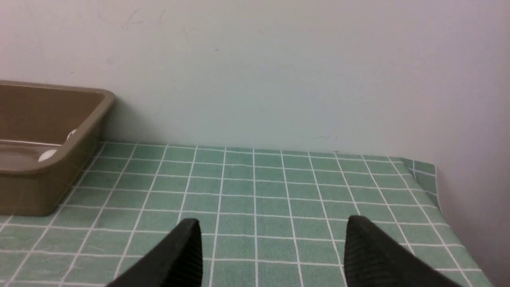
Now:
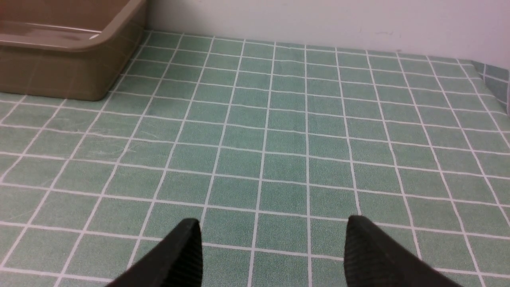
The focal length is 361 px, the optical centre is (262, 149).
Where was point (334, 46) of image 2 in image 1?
[280, 149]
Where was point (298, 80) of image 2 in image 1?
[247, 183]
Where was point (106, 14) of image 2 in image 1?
[61, 128]
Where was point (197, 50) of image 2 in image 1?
[150, 159]
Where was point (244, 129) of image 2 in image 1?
hidden
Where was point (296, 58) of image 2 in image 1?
[245, 162]
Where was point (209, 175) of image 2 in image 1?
out of view
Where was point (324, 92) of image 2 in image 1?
[272, 193]
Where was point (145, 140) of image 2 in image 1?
[92, 255]
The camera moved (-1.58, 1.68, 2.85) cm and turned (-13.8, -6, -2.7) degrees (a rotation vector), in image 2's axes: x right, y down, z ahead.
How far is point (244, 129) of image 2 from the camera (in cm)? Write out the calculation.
Match in image 1: hidden, so can't triangulate
Depth ~ 40.9 cm
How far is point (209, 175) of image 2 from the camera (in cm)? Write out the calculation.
Match in image 1: out of view, so can't triangulate
Depth ~ 35.4 cm
